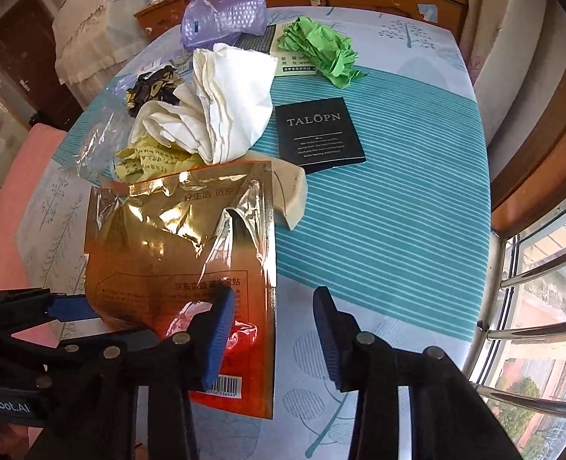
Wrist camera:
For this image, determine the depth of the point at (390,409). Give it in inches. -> 2
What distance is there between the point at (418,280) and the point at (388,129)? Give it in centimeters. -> 12
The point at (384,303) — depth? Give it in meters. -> 0.13
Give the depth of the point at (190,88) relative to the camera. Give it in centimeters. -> 15
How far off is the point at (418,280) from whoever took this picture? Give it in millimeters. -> 130
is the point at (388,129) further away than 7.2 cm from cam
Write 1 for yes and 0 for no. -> 1
